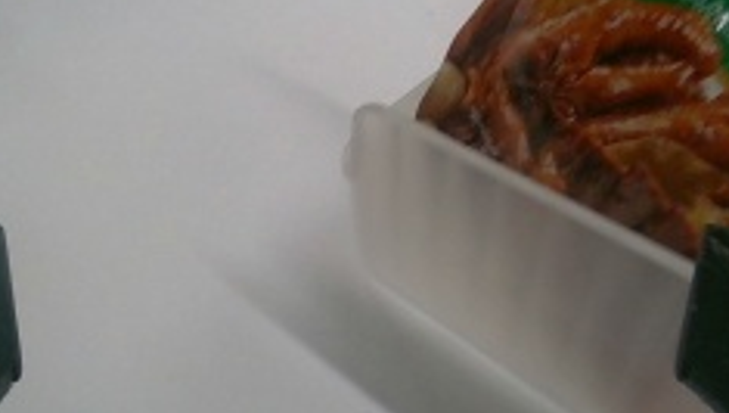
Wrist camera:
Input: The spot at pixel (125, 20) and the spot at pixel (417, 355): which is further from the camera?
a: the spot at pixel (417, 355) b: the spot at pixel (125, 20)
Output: b: the spot at pixel (125, 20)
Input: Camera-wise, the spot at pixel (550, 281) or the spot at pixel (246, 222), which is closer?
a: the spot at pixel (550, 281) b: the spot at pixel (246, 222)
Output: a: the spot at pixel (550, 281)
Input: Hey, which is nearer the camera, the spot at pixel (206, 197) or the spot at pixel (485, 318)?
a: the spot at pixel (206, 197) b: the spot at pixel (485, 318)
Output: b: the spot at pixel (485, 318)
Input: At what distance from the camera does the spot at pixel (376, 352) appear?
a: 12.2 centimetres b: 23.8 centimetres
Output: b: 23.8 centimetres
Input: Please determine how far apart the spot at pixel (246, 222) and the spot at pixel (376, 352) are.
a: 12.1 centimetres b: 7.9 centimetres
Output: b: 7.9 centimetres
